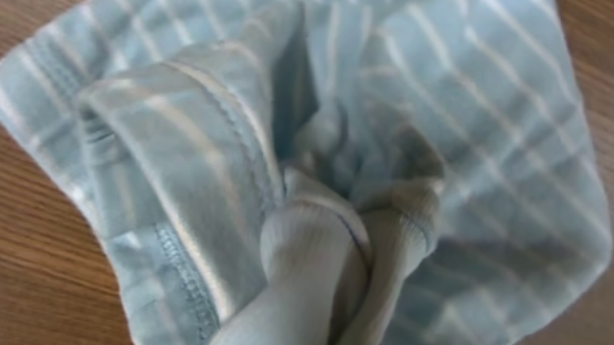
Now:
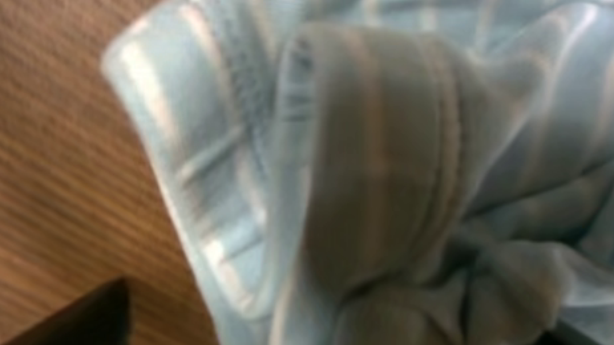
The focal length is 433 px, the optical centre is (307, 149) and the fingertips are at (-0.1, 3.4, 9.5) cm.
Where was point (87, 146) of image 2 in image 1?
out of view
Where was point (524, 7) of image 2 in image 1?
[233, 8]
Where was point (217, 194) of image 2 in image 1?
[68, 158]
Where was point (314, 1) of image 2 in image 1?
[99, 31]
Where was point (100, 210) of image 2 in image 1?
[14, 177]
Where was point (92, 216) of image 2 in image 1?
[11, 182]
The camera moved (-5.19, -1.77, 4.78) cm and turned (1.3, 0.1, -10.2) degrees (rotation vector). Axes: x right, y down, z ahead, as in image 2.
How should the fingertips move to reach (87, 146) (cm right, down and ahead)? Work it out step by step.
In image 1: out of view, so can't triangulate
Depth by eye: about 8.7 cm
Right of the camera = (x - centre x) * depth / focal length = (87 - 307) * 8.7 / 433 = -4.4 cm
Down from the camera = (y - centre y) * depth / focal length = (146 - 149) * 8.7 / 433 = -0.1 cm
Offset = (right, down, depth) - fingertips = (-4.4, -0.1, 8.7) - (-0.1, 3.4, 9.5) = (-4.3, -3.5, -0.8) cm
Between the fingers? no
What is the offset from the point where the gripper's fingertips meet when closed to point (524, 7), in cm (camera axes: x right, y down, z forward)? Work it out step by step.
In image 1: (233, 8)
Lens distortion: small
With the camera's turn undone = (233, 8) rotated by (-1.3, -0.1, 10.2) degrees = (258, 8)
Disparity in x = 258 - 524 = -266 px
Pixels from centre = 258 - 307 = -49 px
Depth = (focal length * move right - pixels from centre * move ahead) / disparity = (433 * (-5.19) - (-49) * 4.78) / (-266) = (-2247.27 - (-234.22)) / (-266) = -2013.05 / (-266) = 7.6 cm
Right of the camera = (x - centre x) * depth / focal length = (524 - 307) * 7.6 / 433 = 3.8 cm
Down from the camera = (y - centre y) * depth / focal length = (7 - 149) * 7.6 / 433 = -2.5 cm
Offset = (right, down, depth) - fingertips = (3.8, -2.5, 7.6) - (-0.1, 3.4, 9.5) = (3.9, -5.9, -1.9) cm
Between the fingers? no
